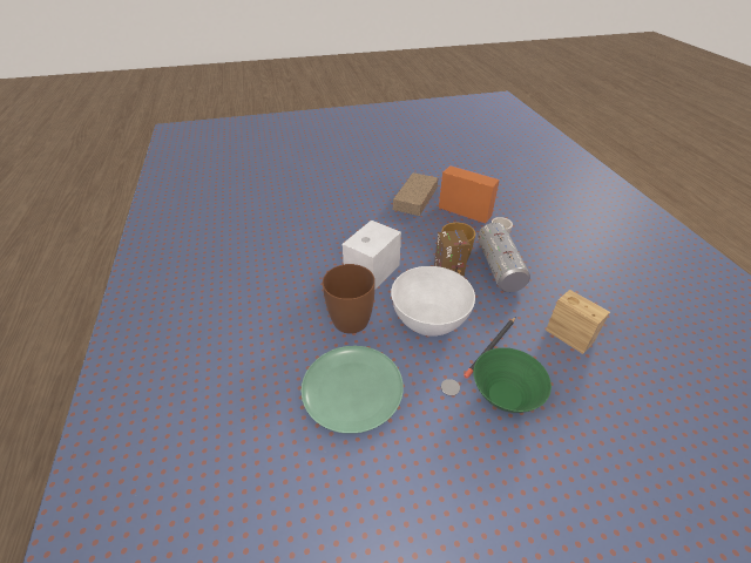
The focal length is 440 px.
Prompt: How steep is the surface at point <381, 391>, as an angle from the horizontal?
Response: 2°

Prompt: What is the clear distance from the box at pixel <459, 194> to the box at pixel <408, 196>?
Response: 2.6 cm

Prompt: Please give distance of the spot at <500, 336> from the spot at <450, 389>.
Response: 12.4 cm

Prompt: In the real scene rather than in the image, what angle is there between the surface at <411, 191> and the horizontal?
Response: 0°

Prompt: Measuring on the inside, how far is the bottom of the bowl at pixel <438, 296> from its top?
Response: 5.6 cm

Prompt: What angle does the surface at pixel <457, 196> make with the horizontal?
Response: 90°

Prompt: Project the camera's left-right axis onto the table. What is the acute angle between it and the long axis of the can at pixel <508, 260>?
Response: 85°

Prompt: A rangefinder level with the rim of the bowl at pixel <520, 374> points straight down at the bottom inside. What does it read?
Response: 4.1 cm

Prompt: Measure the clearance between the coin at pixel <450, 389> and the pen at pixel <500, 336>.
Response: 1.4 cm

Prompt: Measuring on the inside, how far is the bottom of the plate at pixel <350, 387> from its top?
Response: 1.2 cm

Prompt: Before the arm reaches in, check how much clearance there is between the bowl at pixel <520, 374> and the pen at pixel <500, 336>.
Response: 2.3 cm

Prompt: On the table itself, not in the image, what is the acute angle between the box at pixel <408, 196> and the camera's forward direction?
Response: 23°

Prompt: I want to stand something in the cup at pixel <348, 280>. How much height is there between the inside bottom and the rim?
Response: 8.1 cm

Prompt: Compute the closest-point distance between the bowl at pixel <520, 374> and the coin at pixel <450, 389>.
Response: 3.1 cm

